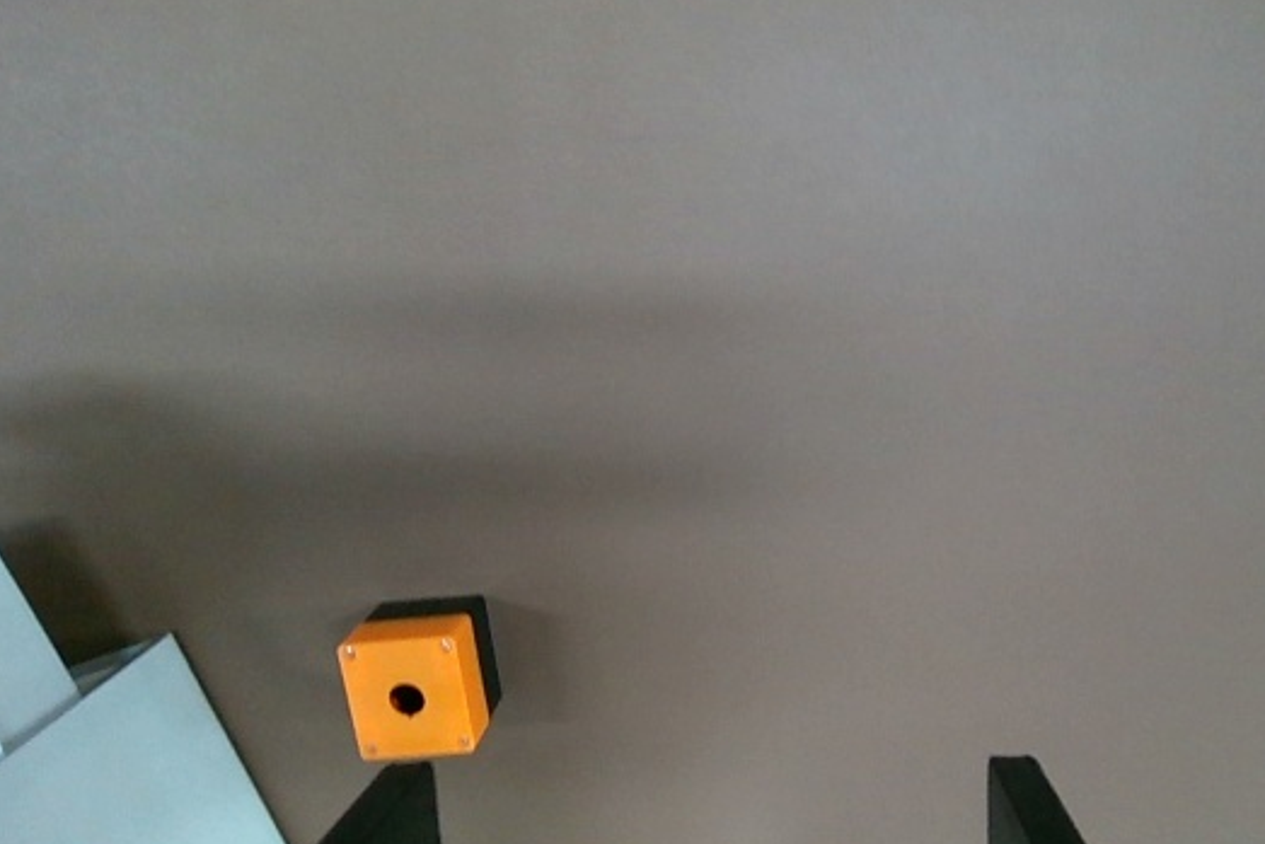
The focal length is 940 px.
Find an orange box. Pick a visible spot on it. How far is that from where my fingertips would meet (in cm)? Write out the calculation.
Where the fingertips would meet: pixel (713, 775), depth ≈ 16.4 cm
Orange box: pixel (417, 666), depth ≈ 55.7 cm
Ahead = object depth - fingertip depth = 55.7 - 16.4 = 39.3 cm
Right of the fingertips ≈ -20.3 cm
Down from the fingertips ≈ 7.9 cm
Straight-line distance = √(ahead² + right² + down²) = √(39.3² + (-20.3)² + 7.9²) = 44.9 cm
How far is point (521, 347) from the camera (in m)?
0.572
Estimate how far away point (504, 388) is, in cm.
57.8
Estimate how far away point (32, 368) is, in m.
0.574
